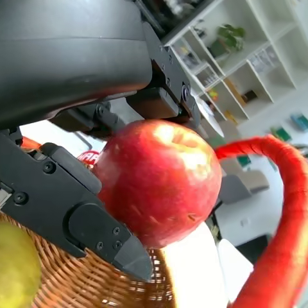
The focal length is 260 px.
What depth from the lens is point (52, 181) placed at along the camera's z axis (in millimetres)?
87

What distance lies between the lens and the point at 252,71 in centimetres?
330.3

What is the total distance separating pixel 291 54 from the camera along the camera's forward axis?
10.523ft

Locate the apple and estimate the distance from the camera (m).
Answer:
(157, 180), 0.117 m

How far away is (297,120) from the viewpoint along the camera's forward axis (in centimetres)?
303.7

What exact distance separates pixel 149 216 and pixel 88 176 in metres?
0.037

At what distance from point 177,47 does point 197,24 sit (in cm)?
34.3

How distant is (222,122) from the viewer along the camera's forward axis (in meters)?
3.398

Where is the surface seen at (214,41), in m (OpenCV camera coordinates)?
(0.758, -1.411, 3.188)

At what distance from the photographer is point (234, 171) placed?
3.037 m

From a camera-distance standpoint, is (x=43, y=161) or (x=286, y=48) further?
(x=286, y=48)

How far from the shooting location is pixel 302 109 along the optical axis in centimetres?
308.6

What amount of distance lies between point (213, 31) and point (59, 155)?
3478mm

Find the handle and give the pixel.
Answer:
(285, 211)

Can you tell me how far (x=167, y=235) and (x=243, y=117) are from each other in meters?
3.801

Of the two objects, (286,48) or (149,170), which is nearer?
(149,170)

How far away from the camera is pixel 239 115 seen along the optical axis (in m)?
3.663

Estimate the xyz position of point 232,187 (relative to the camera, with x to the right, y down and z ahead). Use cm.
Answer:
(80.5, 34.7, 262.7)

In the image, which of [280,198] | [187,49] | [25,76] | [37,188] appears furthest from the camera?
[187,49]
